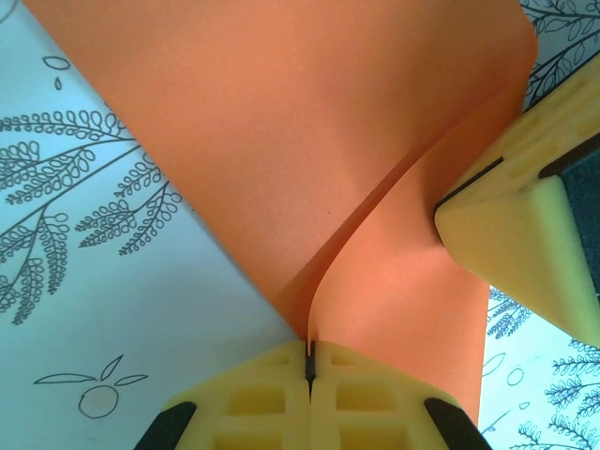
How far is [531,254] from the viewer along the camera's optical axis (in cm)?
6.6

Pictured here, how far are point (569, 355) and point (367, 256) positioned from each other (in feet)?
0.280

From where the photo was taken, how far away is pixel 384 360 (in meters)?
0.099

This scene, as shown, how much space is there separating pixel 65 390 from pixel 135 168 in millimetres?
53

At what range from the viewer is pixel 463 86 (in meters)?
0.095

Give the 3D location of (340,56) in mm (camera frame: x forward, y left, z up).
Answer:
(86, -9, 40)

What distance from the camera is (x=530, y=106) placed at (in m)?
0.101

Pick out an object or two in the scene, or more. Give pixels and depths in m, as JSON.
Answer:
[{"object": "paper", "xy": [309, 141], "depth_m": 0.086}]

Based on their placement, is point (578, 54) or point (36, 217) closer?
point (36, 217)

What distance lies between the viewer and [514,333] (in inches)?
4.45

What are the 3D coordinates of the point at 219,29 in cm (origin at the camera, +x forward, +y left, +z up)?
(7.8, 1.8, 4.2)

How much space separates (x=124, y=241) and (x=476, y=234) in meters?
0.077

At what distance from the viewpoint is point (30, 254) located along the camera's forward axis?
0.076 meters

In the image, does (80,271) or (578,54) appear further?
(578,54)

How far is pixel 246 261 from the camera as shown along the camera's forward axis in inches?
3.42

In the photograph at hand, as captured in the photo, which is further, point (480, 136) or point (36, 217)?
point (480, 136)

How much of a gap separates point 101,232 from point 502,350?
0.384 feet

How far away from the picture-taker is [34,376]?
0.260 feet
